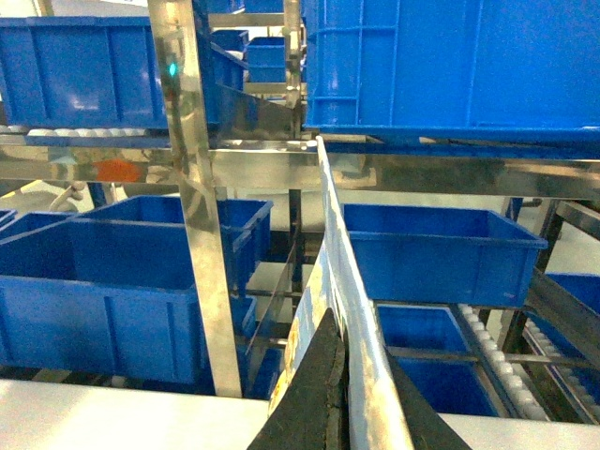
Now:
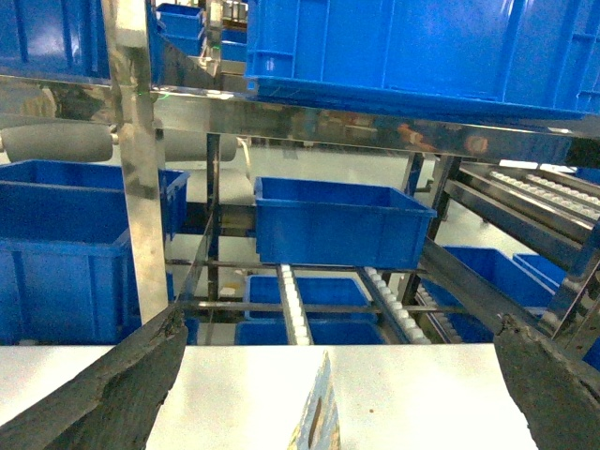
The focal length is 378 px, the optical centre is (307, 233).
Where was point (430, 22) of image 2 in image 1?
[530, 39]
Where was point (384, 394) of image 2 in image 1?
out of view
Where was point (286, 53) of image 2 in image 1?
[348, 98]
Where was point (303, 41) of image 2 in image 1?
[367, 82]
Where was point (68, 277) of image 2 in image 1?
[150, 321]
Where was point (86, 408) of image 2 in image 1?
on the gripper
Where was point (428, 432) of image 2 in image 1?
out of view
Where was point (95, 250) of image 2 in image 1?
[172, 297]
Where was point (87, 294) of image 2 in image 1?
[166, 338]
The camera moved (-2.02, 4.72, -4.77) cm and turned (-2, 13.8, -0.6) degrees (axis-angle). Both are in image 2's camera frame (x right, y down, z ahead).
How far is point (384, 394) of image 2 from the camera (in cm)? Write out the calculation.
Match in image 1: out of view, so can't triangulate
Estimated depth ~ 50.4 cm
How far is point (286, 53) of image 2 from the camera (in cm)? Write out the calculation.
Match in image 1: (348, 98)
Lens distortion: small
Without the rotation = (348, 98) rotated by (2, -13.8, 0.6) degrees = (258, 82)
Shift in y = 82 - 53 = 29 px
Pixels from centre = 82 - 233 = -151 px
Depth = (focal length * move down - pixels from centre * move ahead) / shift = (378 * 4.72 - (-151) * (-4.77)) / 29 = (1784.16 - 720.27) / 29 = 1063.89 / 29 = 36.7 cm
